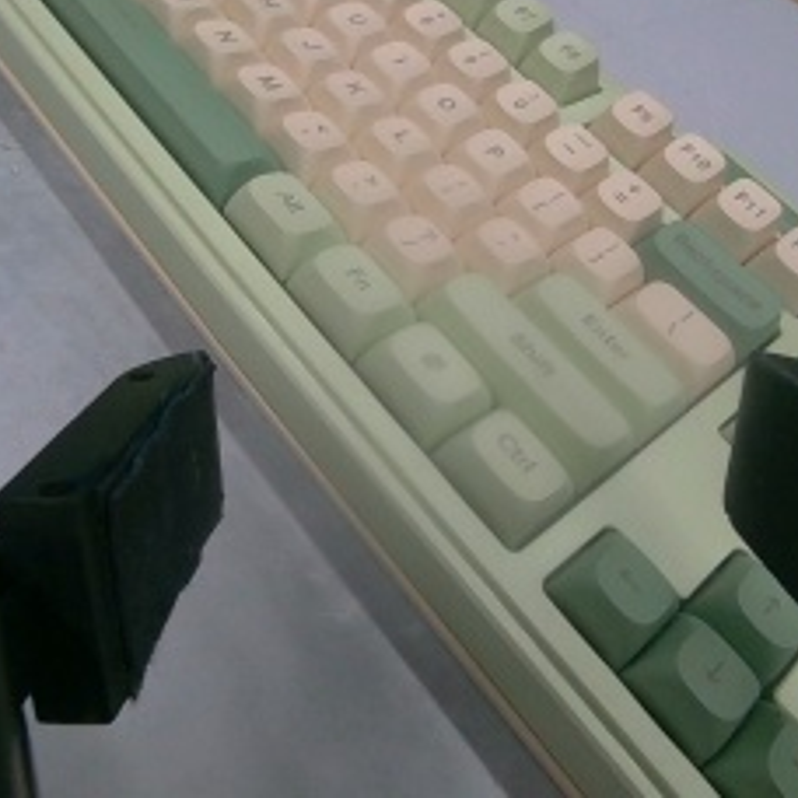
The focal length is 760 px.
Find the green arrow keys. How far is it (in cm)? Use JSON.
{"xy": [680, 631], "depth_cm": 12.8}
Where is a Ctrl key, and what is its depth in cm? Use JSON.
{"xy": [516, 467], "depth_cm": 13.7}
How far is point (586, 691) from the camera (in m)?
0.123
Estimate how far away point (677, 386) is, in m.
0.158
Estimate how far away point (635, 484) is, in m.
0.148
